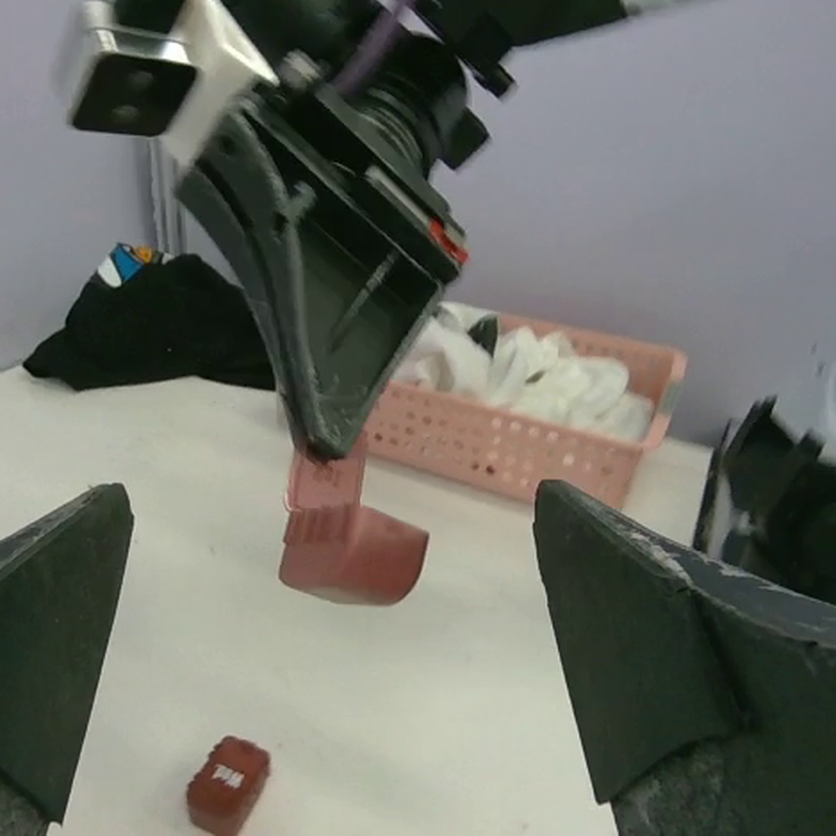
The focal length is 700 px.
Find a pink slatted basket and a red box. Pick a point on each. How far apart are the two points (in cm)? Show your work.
Pink slatted basket: pixel (498, 451), depth ≈ 56.8 cm
Red box: pixel (225, 790), depth ≈ 32.7 cm
Offset in the image plane ≈ 23.3 cm
Depth offset = 56.8 - 32.7 = 24.1 cm
Distance = √(offset in the image plane² + depth offset²) = √(23.3² + 24.1²) = 33.5 cm
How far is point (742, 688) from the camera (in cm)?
7.3
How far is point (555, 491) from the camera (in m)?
0.135
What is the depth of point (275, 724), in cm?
38.4
